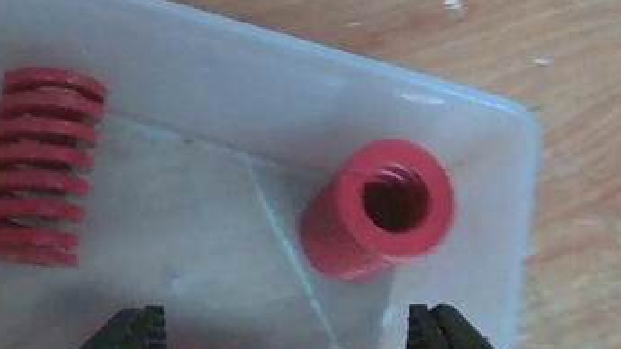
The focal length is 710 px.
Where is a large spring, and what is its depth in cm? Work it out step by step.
Position in the image: (35, 168)
Edge pixels: (19, 262), (58, 68)
Span in pixels = sqrt((58 - 19)^2 + (262 - 68)^2) = 198 px
Real span: about 5.2 cm
Distance from the camera = focal length * real span / span in pixels = 710 * 5.2 / 198 = 18.6 cm
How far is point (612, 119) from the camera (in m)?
0.243
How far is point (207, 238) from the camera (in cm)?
21.2
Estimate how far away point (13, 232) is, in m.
0.177
